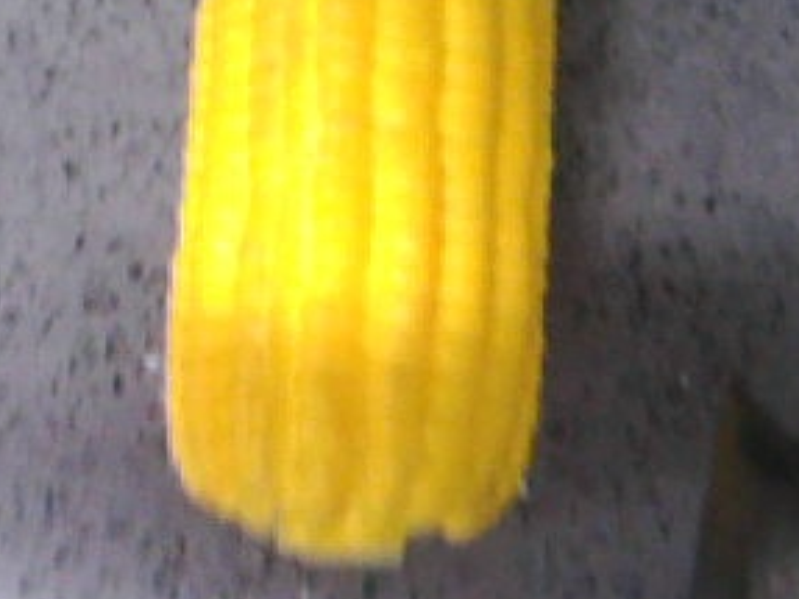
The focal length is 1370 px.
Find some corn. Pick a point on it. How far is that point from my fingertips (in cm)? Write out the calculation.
Where the fingertips would meet: pixel (321, 542), depth ≈ 11.7 cm
Corn: pixel (354, 366), depth ≈ 17.1 cm
Ahead = object depth − fingertip depth = 17.1 − 11.7 = 5.4 cm
Right of the fingertips ≈ 0.6 cm
Down from the fingertips ≈ -0.7 cm
Total distance = √(ahead² + right² + down²) = √(5.4² + 0.6² + (-0.7)²) = 5.5 cm
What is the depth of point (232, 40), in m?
0.18
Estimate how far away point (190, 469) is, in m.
0.18
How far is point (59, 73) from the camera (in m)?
0.22
